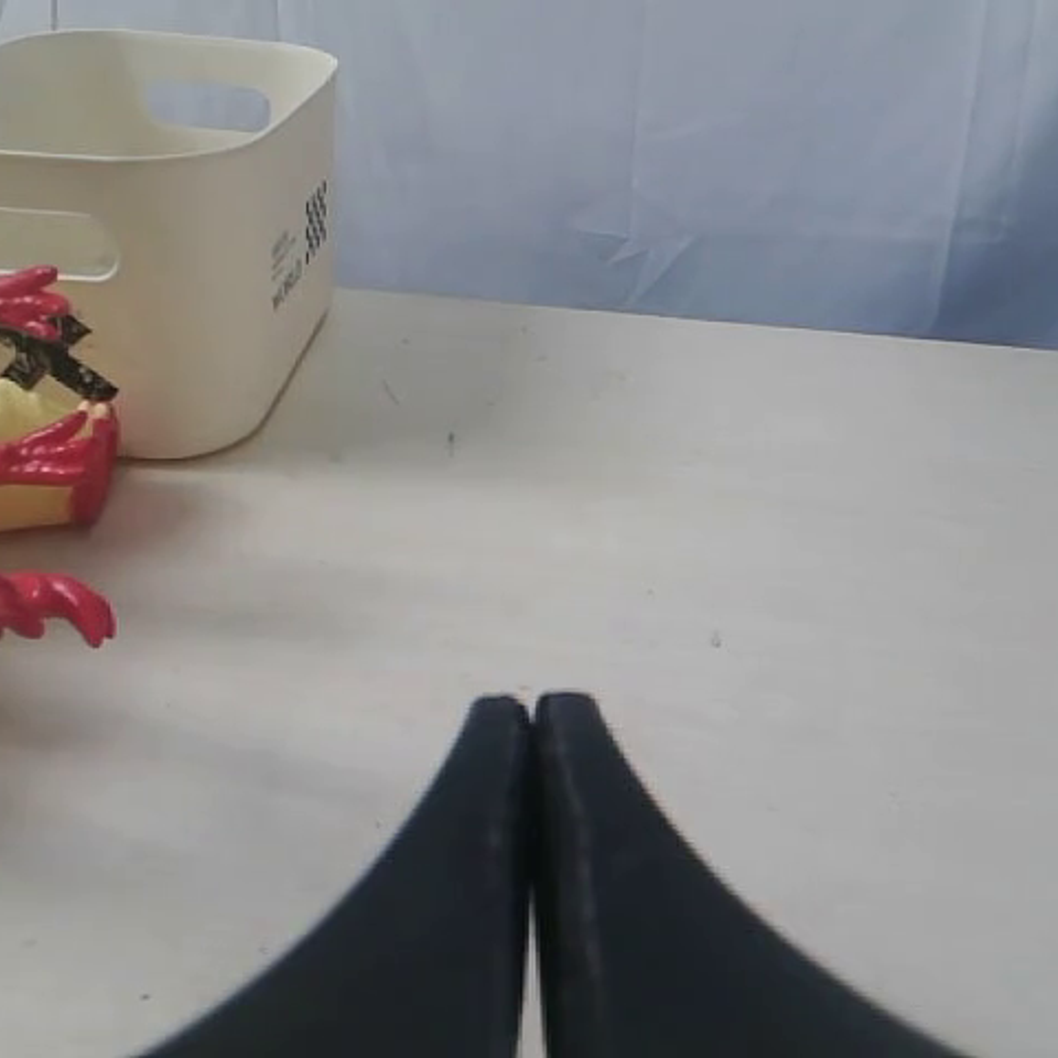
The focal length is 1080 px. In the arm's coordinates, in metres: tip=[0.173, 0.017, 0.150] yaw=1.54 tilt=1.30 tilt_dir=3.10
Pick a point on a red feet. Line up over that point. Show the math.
Red feet: at (18, 600)
Where the gripper would land: below the picture
Offset right in the picture ≈ -0.129 m
Offset up in the picture ≈ 0.140 m
Picture right, in the arm's axes = (cos(yaw), sin(yaw)) = (cos(1.54), sin(1.54)) = (0.031, 1.000)
Picture up, in the arm's axes = (-sin(yaw), cos(yaw)) = (-1.000, 0.031)
Move = offset right × picture right + offset up × picture up = -0.129 × (0.031, 1.000) + 0.140 × (-1.000, 0.031) = (-0.144, -0.125) m
Goal = tip + move = (0.173, 0.017) + (-0.144, -0.125) = (0.029, -0.108) m
Length of the move = √((-0.144)² + (-0.125)²) = 0.191 m
Lined up before the move (within 0.02 m)? 0.191 ≥ 0.02, so no
